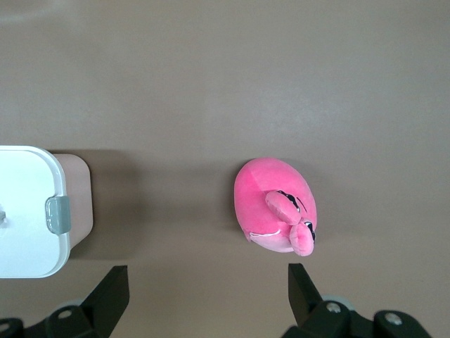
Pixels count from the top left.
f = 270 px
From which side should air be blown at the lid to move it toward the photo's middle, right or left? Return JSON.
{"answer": "left"}
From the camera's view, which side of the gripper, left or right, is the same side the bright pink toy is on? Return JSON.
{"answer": "right"}
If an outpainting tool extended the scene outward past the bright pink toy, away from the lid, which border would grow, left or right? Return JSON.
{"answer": "right"}
